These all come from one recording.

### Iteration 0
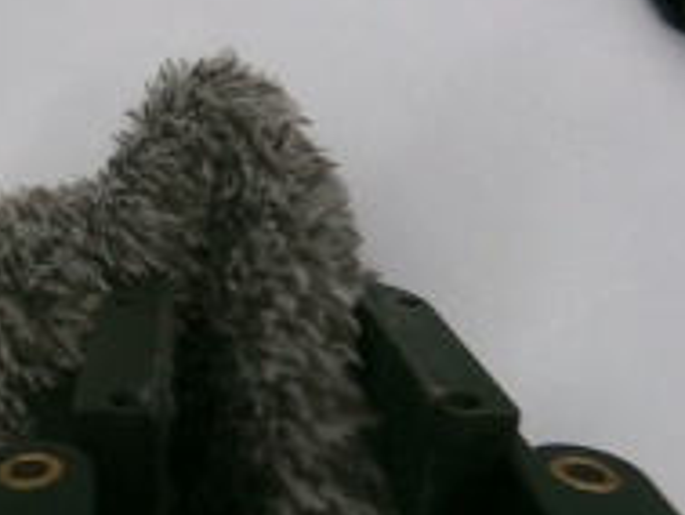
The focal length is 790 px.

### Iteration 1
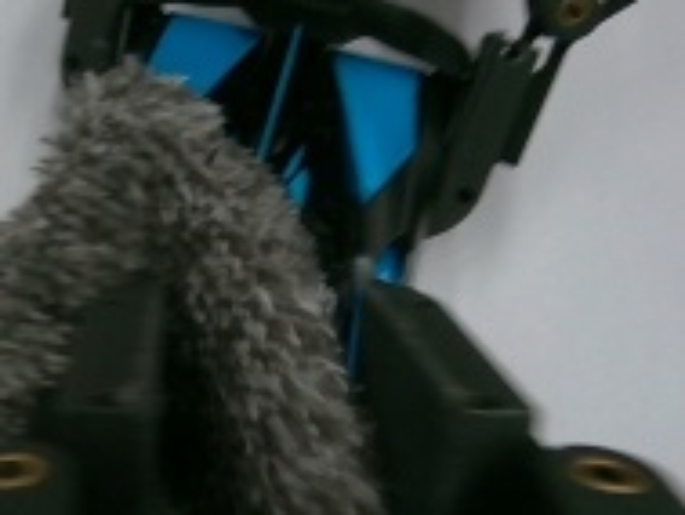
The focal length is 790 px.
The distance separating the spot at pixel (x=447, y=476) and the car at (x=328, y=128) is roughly 8.9 centimeters.
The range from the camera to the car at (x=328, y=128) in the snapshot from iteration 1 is 15.3 centimeters.
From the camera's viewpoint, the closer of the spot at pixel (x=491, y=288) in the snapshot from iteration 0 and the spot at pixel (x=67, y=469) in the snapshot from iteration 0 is the spot at pixel (x=67, y=469) in the snapshot from iteration 0.
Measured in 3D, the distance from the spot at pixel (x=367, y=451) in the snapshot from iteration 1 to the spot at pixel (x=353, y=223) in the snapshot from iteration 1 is 6.0 centimeters.
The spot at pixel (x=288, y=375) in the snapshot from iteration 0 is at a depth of 8.6 centimeters.
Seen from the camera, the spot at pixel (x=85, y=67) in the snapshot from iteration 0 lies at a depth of 14.4 centimeters.
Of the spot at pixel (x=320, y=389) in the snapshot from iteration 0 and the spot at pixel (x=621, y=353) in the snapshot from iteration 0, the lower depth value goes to the spot at pixel (x=320, y=389) in the snapshot from iteration 0.
